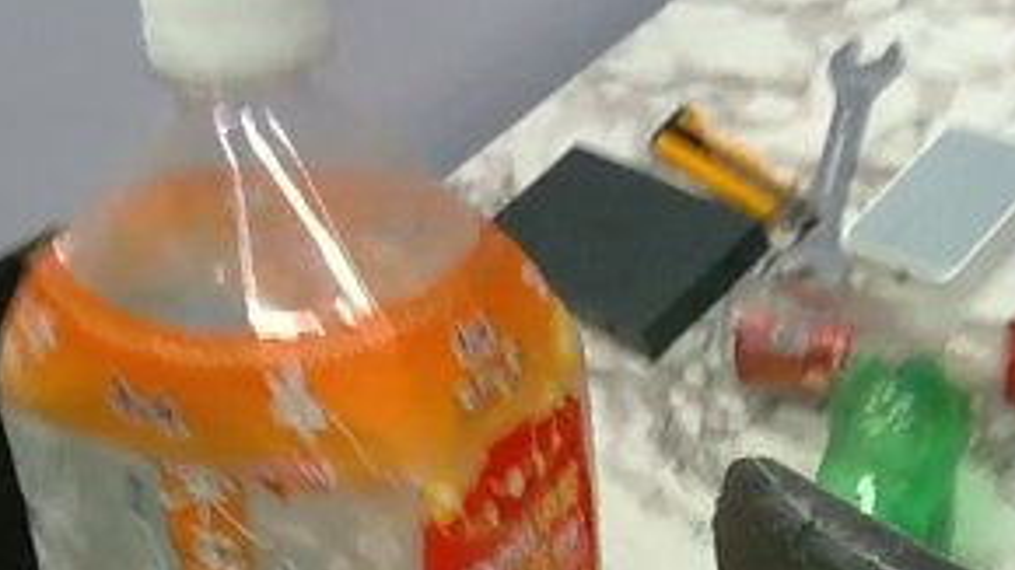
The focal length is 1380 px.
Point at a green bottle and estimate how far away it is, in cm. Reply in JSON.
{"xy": [901, 421], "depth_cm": 59.2}
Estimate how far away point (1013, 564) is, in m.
0.589
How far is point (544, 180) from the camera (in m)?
0.877
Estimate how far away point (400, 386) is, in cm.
21.5
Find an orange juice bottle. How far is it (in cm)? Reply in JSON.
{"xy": [295, 386], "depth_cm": 21.4}
